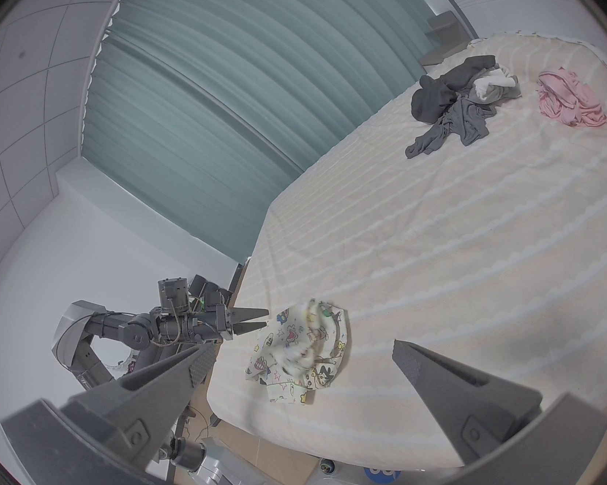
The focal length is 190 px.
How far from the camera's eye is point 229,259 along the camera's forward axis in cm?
261.1

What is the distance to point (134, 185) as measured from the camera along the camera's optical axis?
5.870ft

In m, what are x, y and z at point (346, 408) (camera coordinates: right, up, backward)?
(0.079, -0.293, -0.263)

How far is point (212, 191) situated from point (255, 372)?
1900 mm

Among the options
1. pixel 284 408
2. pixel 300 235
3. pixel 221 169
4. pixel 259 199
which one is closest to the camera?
pixel 284 408

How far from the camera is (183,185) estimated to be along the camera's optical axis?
1817mm

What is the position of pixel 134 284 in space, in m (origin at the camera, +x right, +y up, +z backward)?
(-1.918, -0.457, -1.653)

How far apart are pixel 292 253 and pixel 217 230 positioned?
1864 mm

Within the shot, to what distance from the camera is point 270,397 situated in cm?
37.2

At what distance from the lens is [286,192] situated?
1.431 m

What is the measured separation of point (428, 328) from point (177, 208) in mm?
2568

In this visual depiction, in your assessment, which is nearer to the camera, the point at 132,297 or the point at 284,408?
the point at 284,408

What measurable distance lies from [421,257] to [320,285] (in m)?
0.280

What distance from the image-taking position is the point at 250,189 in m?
1.849

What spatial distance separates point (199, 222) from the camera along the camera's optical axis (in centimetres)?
220.3

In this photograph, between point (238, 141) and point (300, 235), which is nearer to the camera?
point (300, 235)

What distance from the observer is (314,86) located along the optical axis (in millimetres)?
1162

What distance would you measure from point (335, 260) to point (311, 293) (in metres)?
0.118

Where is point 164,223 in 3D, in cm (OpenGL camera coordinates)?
(-179.3, 26.6, -209.2)

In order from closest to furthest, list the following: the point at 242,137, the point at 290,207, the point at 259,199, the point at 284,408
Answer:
the point at 284,408
the point at 290,207
the point at 242,137
the point at 259,199

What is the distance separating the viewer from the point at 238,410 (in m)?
0.442

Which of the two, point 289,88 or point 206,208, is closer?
point 289,88

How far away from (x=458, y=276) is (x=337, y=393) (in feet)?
0.996
